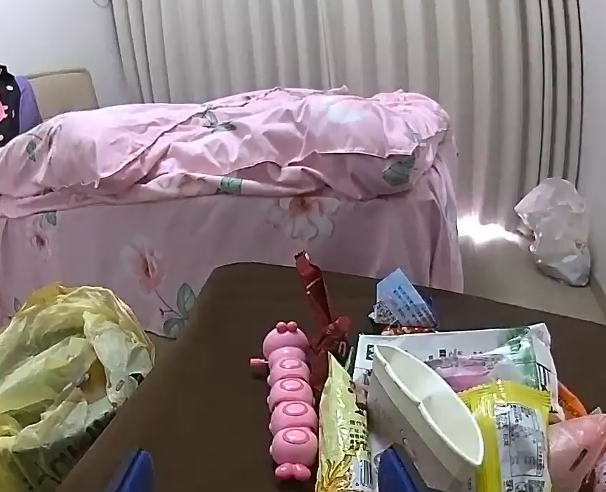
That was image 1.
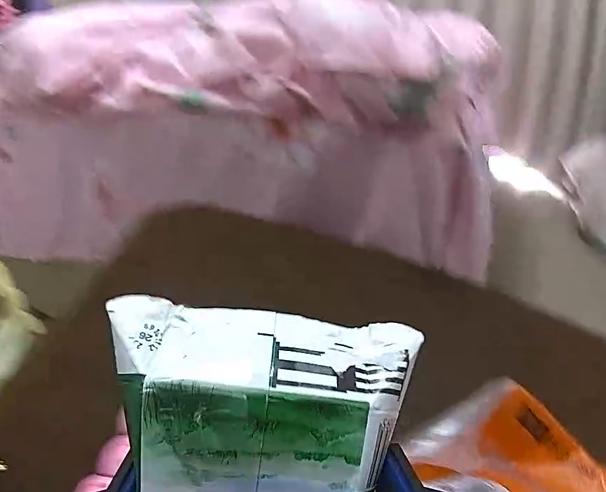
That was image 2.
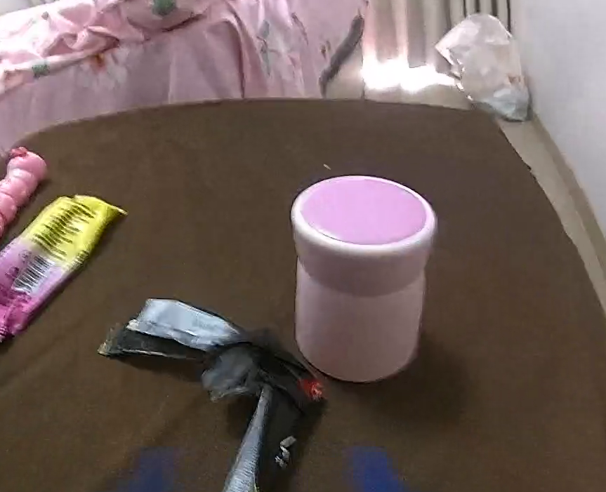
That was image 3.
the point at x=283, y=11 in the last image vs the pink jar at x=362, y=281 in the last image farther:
The point at x=283, y=11 in the last image.
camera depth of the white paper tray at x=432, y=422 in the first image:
7 inches.
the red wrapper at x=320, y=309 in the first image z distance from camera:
13 inches.
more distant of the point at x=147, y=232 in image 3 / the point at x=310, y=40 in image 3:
The point at x=310, y=40 in image 3.
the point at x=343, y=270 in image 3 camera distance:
5 inches.
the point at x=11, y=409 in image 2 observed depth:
8 inches.
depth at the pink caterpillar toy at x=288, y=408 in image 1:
11 inches.
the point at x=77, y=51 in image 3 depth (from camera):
21 inches.
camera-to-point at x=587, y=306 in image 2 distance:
45 inches.
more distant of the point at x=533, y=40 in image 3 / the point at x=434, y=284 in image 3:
The point at x=533, y=40 in image 3.
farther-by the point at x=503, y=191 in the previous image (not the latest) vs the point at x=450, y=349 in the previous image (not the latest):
59 inches.
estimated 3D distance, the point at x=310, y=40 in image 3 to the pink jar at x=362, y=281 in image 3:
32 inches.
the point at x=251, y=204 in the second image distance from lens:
20 inches.
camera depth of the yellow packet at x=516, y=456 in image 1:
7 inches.
